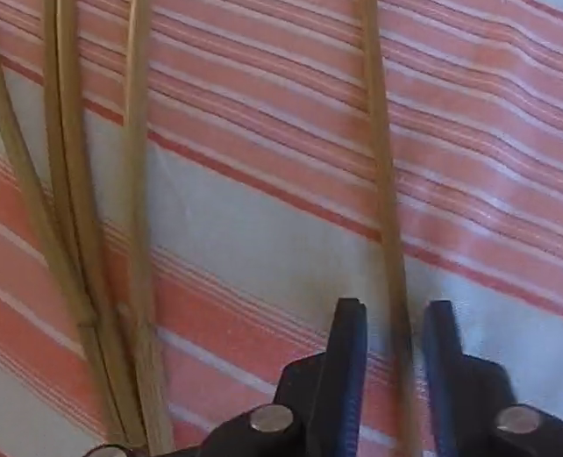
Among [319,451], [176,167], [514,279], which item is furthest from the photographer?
[176,167]

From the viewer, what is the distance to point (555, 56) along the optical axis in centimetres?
13.0

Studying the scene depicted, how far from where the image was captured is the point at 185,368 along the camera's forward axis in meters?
0.14

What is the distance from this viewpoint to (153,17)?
154mm

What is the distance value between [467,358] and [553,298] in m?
0.04

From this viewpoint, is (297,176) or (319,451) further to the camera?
(297,176)

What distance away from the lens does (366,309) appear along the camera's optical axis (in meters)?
0.12

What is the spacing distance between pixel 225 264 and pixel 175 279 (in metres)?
0.01

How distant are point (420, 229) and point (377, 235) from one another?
0.01m

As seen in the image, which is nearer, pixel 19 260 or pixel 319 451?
pixel 319 451

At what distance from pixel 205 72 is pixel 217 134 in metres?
0.02

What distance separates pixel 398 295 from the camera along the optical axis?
12.9 centimetres

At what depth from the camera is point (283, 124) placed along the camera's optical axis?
0.14 meters

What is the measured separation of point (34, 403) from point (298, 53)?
12.7 centimetres

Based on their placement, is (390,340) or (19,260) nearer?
(390,340)

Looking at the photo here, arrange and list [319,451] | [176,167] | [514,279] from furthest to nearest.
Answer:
1. [176,167]
2. [514,279]
3. [319,451]

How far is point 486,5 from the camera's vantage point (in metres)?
0.14

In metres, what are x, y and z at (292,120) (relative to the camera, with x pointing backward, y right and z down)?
(-0.141, 0.003, -0.028)

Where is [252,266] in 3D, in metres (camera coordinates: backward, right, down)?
(-0.137, -0.008, 0.010)

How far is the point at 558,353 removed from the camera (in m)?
0.12

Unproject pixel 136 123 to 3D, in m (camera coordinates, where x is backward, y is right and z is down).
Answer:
(-0.148, -0.042, -0.029)

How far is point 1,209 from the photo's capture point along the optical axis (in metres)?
0.15

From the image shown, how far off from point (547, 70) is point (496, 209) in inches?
1.68
